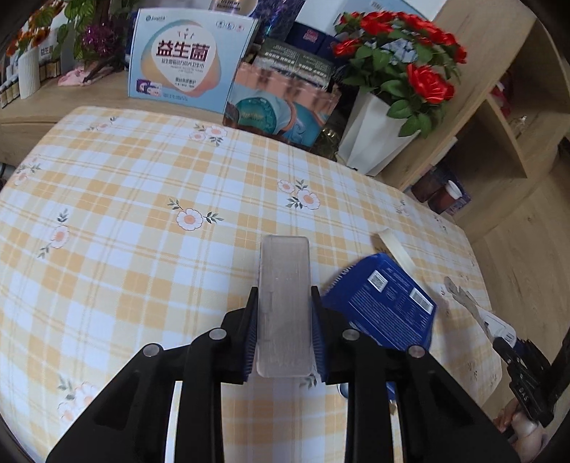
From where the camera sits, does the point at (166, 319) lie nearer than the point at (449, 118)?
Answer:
Yes
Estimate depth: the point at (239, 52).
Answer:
Roughly 32.6cm.
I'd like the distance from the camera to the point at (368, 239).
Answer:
It's roughly 34.0cm from the lens.
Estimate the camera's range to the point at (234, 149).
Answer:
Looks like 33.7cm.
